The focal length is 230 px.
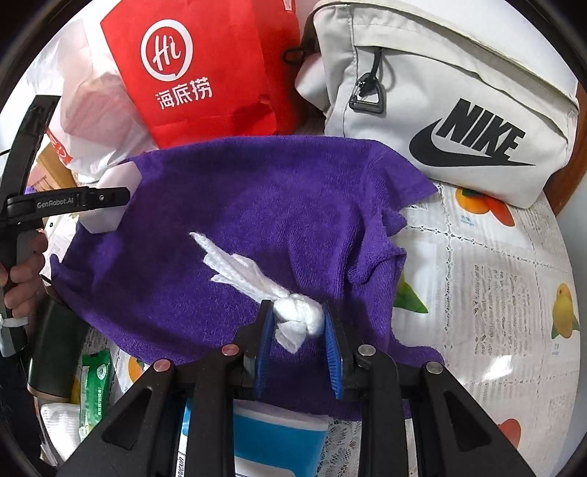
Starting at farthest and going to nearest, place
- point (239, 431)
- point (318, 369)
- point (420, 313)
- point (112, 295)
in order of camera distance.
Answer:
1. point (112, 295)
2. point (420, 313)
3. point (318, 369)
4. point (239, 431)

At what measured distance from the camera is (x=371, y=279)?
128 millimetres

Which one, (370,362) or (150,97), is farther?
(150,97)

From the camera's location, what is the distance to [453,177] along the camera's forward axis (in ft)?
0.58

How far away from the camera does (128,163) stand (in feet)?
0.62

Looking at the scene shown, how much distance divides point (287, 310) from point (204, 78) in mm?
241

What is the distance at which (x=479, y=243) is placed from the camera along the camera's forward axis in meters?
0.16

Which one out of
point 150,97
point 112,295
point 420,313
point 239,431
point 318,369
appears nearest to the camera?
point 239,431

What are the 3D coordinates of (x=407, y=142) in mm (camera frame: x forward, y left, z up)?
(169, -97, 96)

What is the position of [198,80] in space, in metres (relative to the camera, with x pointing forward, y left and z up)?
(0.176, 0.108, 0.184)

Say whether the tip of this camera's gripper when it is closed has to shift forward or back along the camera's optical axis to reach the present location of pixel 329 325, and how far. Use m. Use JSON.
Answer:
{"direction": "back", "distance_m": 0.031}

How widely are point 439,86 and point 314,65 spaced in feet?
0.42

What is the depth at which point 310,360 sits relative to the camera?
11.4cm

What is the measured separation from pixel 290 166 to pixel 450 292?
179 millimetres

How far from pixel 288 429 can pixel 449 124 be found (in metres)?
0.23

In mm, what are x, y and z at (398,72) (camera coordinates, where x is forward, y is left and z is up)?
(130, -83, 147)

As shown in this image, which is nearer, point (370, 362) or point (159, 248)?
point (370, 362)

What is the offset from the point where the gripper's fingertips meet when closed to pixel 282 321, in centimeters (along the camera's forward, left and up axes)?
(-1.4, 0.9, -0.1)

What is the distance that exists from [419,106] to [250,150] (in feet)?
0.54

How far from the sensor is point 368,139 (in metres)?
0.18

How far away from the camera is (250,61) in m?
0.15

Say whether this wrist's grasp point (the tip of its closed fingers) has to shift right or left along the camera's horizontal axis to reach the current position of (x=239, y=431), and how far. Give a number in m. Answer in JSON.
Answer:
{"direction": "left", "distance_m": 0.024}

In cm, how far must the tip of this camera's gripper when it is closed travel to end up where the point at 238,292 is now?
4.8

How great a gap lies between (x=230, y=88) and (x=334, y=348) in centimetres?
24.5

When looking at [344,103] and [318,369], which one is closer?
[318,369]

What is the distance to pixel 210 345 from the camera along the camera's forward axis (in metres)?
0.13

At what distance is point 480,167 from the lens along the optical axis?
15.1cm
